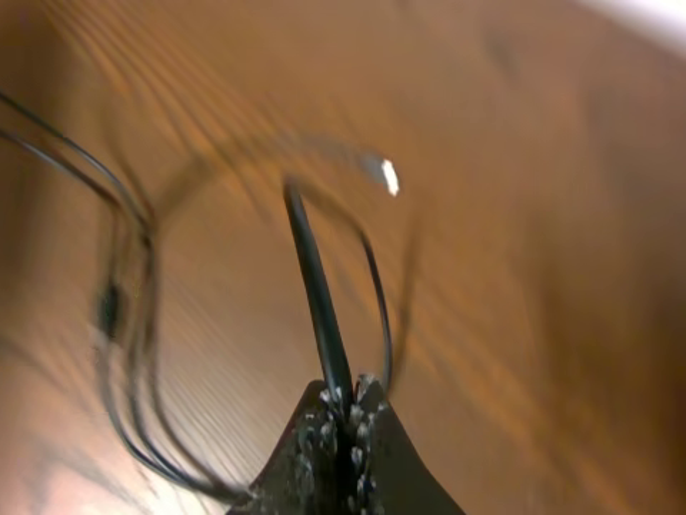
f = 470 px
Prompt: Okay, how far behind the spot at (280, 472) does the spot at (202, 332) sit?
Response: 0.270 meters

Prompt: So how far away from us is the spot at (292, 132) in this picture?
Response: 0.386 meters

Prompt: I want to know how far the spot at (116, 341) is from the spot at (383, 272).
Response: 0.201 meters

